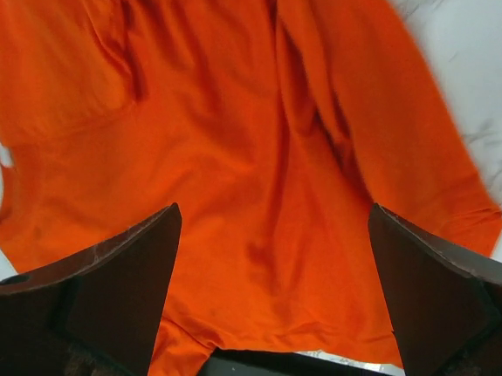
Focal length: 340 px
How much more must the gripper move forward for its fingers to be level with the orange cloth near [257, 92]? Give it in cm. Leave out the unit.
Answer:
12.5
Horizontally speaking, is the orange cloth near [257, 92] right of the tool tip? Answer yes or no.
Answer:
no
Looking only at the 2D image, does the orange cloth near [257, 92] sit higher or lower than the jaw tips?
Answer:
higher
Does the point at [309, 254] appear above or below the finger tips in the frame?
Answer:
below
